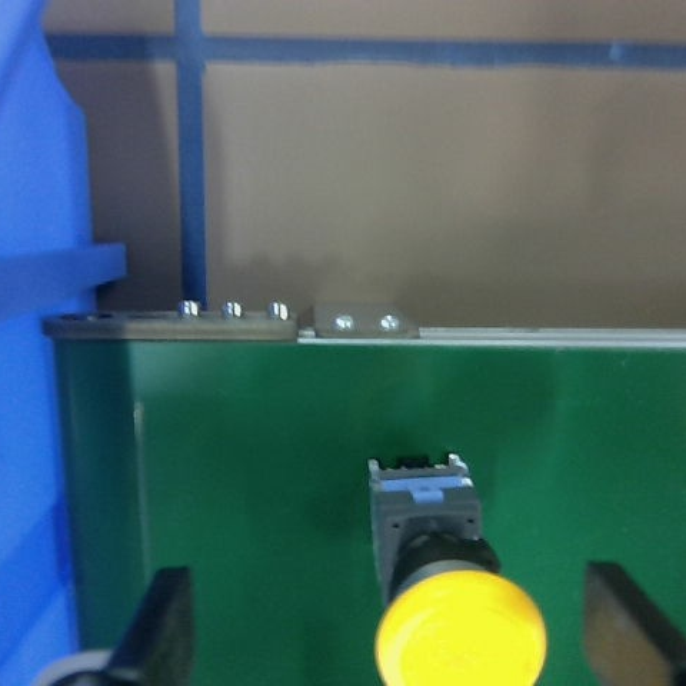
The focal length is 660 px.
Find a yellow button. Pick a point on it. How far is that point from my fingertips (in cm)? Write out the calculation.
Where the fingertips would meet: at (382, 583), depth ~ 16.0 cm
Yellow button: at (465, 628), depth ~ 14.9 cm
Forward = object depth - fingertip depth = 14.9 - 16.0 = -1.1 cm
Right of the fingertips ~ 1.8 cm
Down from the fingertips ~ 0.6 cm
Total distance = sqrt(forward**2 + right**2 + down**2) = sqrt((-1.1)**2 + 1.8**2 + 0.6**2) = 2.2 cm
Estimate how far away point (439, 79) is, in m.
0.26
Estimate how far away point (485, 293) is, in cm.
27.9
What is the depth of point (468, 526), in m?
0.18
